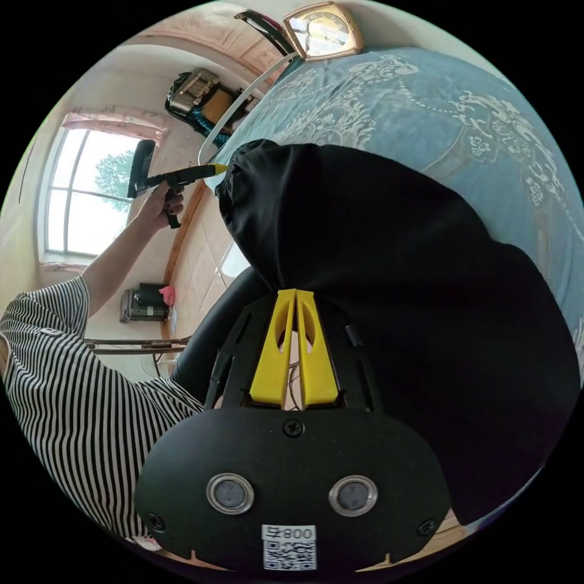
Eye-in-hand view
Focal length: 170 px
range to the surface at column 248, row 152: 35.6 cm
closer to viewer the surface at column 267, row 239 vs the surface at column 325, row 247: the surface at column 325, row 247
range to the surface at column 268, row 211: 36.3 cm
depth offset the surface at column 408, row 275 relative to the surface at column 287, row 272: -12.1 cm
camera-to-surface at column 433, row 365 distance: 16.8 cm
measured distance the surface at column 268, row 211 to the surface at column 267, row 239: 7.4 cm
